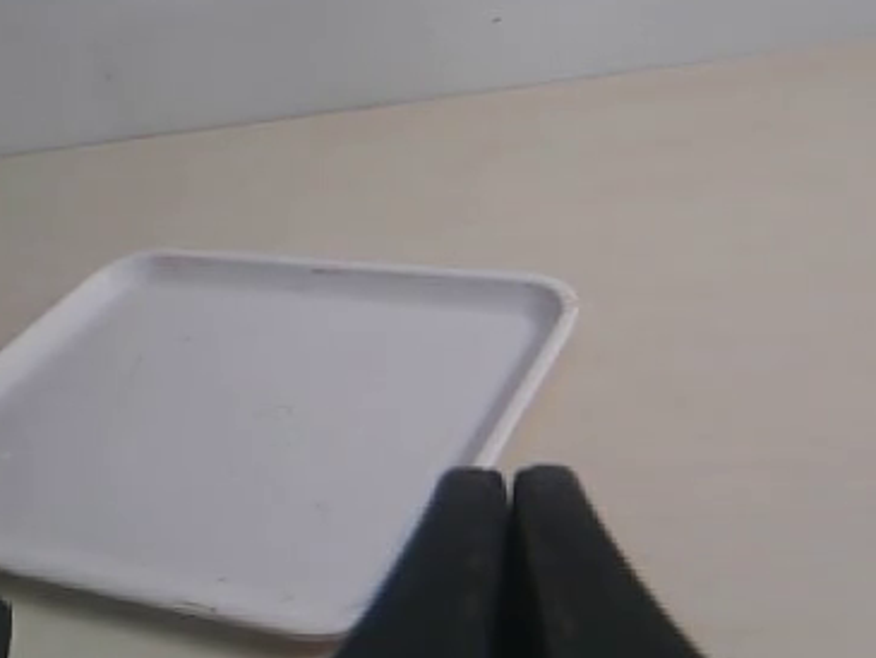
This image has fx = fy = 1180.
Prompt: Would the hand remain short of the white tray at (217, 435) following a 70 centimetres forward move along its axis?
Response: no

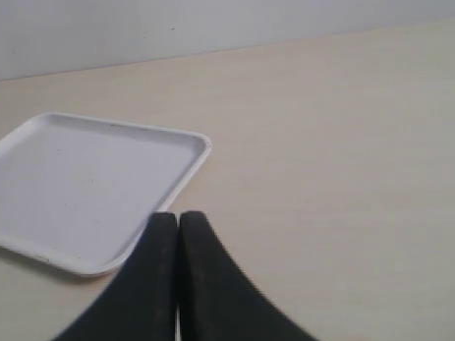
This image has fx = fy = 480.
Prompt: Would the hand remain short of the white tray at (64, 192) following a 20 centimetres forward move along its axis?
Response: yes

